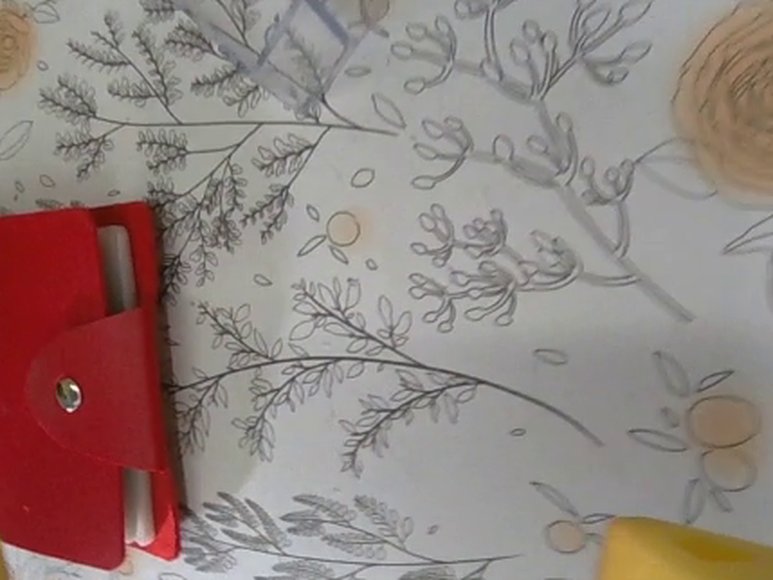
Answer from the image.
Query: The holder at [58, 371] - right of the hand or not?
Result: No
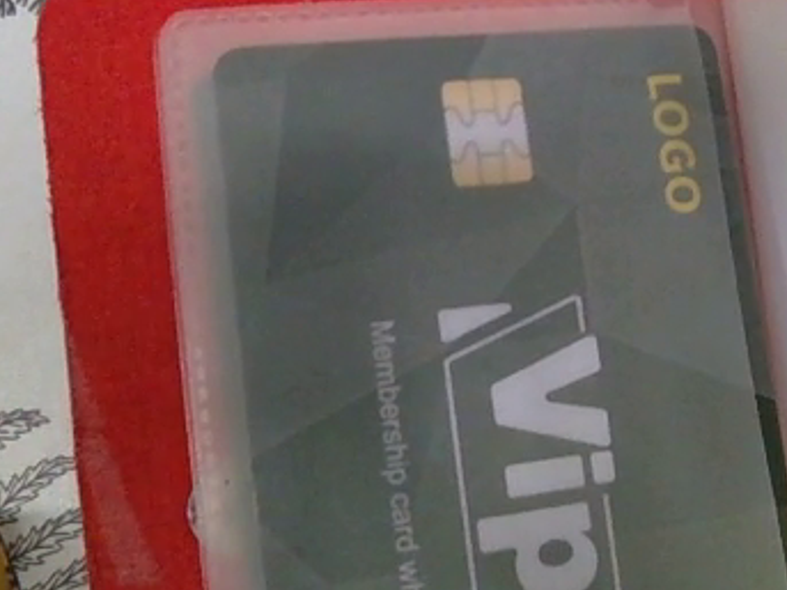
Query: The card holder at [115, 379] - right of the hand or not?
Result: No
